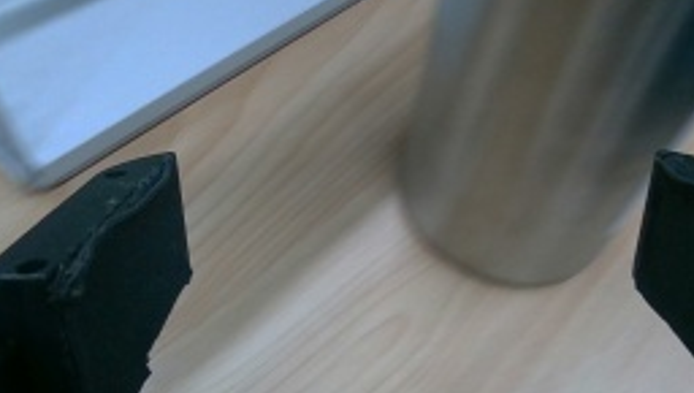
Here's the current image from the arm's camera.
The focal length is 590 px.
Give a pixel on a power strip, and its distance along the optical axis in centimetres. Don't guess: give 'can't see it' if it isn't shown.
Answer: can't see it
Is the canister @ 559,79 or the spot at 478,147 the nearer one? Tell me briefly. Don't guess: give 'can't see it' if it isn't shown.
Answer: That's the canister @ 559,79.
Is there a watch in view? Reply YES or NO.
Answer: NO
